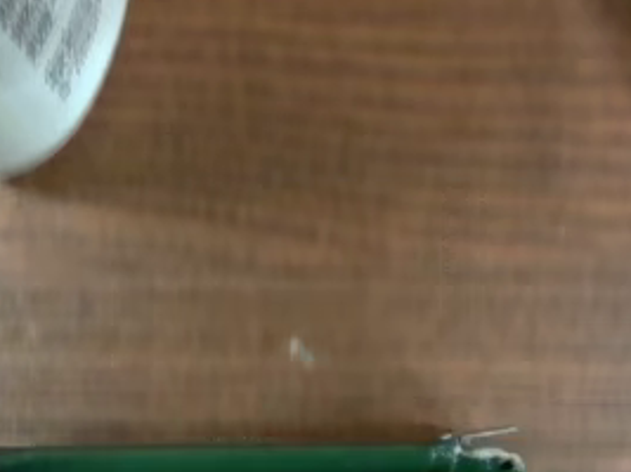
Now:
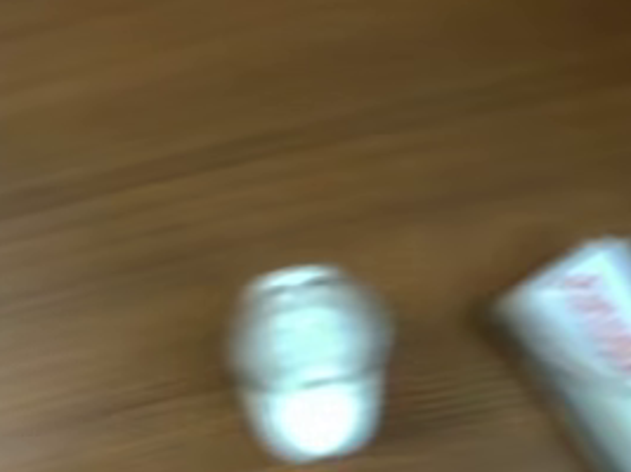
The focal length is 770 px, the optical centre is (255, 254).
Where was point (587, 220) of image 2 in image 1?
out of view
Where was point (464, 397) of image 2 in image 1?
[524, 108]
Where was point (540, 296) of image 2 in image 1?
out of view
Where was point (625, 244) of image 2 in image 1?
out of view
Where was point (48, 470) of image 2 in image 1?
out of view
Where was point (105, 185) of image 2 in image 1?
out of view
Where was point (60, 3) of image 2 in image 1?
out of view
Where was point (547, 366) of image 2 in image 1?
out of view
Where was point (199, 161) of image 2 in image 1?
out of view
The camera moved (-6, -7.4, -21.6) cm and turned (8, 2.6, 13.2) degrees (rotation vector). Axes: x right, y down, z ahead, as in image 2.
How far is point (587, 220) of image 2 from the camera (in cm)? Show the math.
Match in image 1: out of view, so can't triangulate
Estimated depth: about 34.7 cm
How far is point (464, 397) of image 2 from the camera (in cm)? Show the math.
Match in image 1: (524, 108)
Lens distortion: small
With the camera's turn undone = (524, 108) rotated by (-8, -2.6, -13.2) degrees = (454, 166)
Shift in y = 166 - 397 = -231 px
Pixels from centre = 166 - 254 = -88 px
Depth = (focal length * move down - pixels from centre * move ahead) / shift = (770 * (-7.4) - (-88) * (-21.6)) / (-231) = (-5698 - 1900.8) / (-231) = -7598.8 / (-231) = 32.9 cm
